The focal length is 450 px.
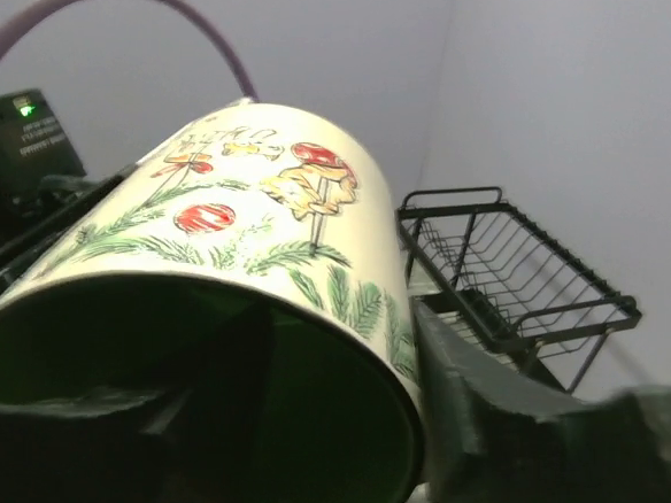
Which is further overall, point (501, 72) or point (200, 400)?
point (501, 72)

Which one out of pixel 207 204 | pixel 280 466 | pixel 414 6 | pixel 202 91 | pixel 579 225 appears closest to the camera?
pixel 207 204

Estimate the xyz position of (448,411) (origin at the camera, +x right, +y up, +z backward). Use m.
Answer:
(0.020, -0.028, -0.077)

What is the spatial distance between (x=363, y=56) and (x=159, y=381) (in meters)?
0.788

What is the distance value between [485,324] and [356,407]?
14.98 inches

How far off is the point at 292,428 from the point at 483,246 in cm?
72.1

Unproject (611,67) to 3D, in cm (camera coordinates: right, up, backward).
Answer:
(34.6, 23.1, -54.8)

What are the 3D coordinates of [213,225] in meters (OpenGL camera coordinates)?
(-0.028, 0.006, -0.103)

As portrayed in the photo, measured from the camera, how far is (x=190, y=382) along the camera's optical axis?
0.268ft

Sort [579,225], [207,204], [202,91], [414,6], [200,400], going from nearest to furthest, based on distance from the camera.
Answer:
[200,400] → [207,204] → [579,225] → [202,91] → [414,6]

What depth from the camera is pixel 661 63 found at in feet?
1.626

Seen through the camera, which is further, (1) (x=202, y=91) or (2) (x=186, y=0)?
(1) (x=202, y=91)

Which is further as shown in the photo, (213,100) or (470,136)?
(470,136)

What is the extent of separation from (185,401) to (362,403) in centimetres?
7.6

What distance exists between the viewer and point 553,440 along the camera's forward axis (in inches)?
1.65

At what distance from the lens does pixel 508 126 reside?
72.0 centimetres

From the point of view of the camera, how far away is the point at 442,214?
0.665 m

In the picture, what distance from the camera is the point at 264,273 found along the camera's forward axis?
9.2cm

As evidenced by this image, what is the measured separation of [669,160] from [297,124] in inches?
20.88

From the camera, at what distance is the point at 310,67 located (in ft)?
2.465

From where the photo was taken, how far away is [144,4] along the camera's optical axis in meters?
0.619

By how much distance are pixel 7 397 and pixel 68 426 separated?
3.18 inches

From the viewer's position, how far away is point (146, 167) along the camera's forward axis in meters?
0.144
